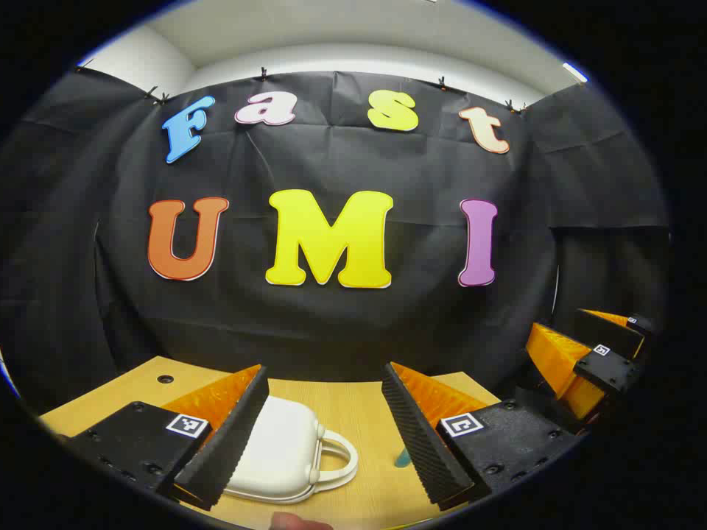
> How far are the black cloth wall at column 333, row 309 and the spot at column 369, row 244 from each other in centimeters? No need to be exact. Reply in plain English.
The spot at column 369, row 244 lies at a distance from the black cloth wall at column 333, row 309 of about 24 cm.
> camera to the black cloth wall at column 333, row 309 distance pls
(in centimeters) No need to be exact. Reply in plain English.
Relative to the camera, the black cloth wall at column 333, row 309 sits at a depth of 66 cm.
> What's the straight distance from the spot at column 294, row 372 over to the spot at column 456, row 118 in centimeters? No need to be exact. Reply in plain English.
The estimated distance from the spot at column 456, row 118 to the spot at column 294, row 372 is 123 cm.
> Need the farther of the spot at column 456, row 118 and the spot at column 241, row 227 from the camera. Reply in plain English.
Between the spot at column 456, row 118 and the spot at column 241, row 227, the object deeper in the scene is the spot at column 456, row 118.
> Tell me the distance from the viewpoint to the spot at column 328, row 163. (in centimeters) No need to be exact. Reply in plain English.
From the lens, the spot at column 328, row 163 is about 66 cm away.
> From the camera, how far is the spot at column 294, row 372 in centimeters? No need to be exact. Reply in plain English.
The spot at column 294, row 372 lies at roughly 64 cm from the camera.
